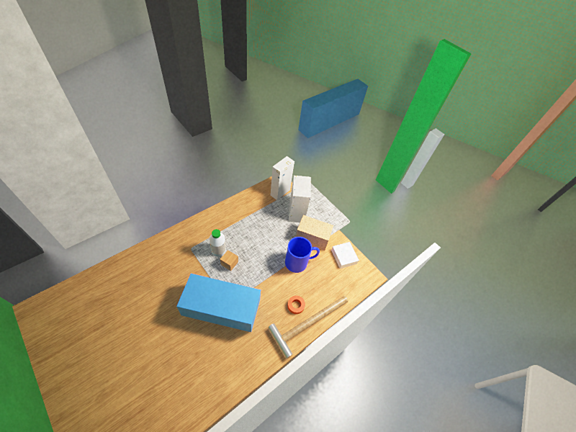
* **camera-nearest of the hammer at (302, 326) and the spot at (353, 379):** The hammer at (302, 326).
* **range to the cube at (229, 260):** 1.13 m.
* **camera-to-mug at (299, 250) distance:** 1.20 m.
